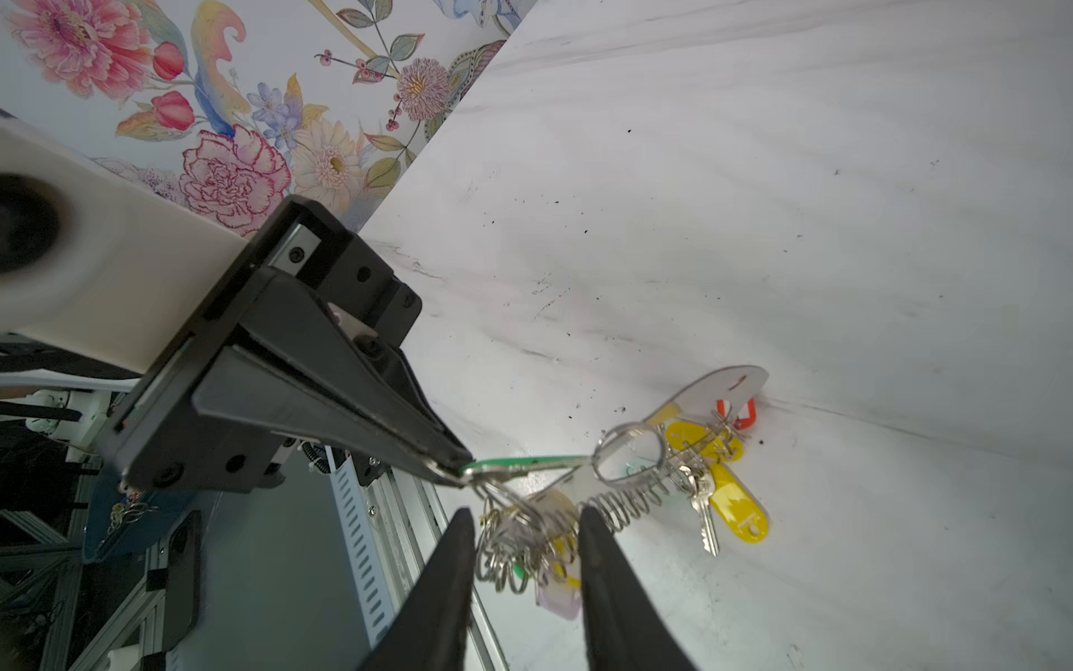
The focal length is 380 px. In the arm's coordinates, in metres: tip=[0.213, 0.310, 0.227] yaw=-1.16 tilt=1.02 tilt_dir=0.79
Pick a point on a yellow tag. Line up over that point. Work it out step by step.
Yellow tag: at (732, 501)
Going straight down, the gripper lands at: (675, 515)
Offset right in the picture ≈ 0.037 m
Offset up in the picture ≈ 0.008 m
Picture right, in the arm's axes = (cos(yaw), sin(yaw)) = (cos(-1.16), sin(-1.16)) = (0.399, -0.917)
Picture up, in the arm's axes = (-sin(yaw), cos(yaw)) = (0.917, 0.399)
Move = offset right × picture right + offset up × picture up = 0.037 × (0.399, -0.917) + 0.008 × (0.917, 0.399) = (0.022, -0.031) m
New position = tip + move = (0.213, 0.310) + (0.022, -0.031) = (0.235, 0.279) m
Distance to move = √(0.022² + (-0.031)²) = 0.038 m
Already lined up (within 0.02 m)? 0.038 ≥ 0.02, so no
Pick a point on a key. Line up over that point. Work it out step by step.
Key: at (702, 481)
Going straight down, the gripper lands at: (675, 515)
Offset right in the picture ≈ 0.022 m
Offset up in the picture ≈ 0.020 m
Picture right, in the arm's axes = (cos(yaw), sin(yaw)) = (cos(-1.16), sin(-1.16)) = (0.399, -0.917)
Picture up, in the arm's axes = (-sin(yaw), cos(yaw)) = (0.917, 0.399)
Move = offset right × picture right + offset up × picture up = 0.022 × (0.399, -0.917) + 0.020 × (0.917, 0.399) = (0.027, -0.012) m
New position = tip + move = (0.213, 0.310) + (0.027, -0.012) = (0.240, 0.298) m
Distance to move = √(0.027² + (-0.012)²) = 0.030 m
Already lined up (within 0.02 m)? 0.030 ≥ 0.02, so no
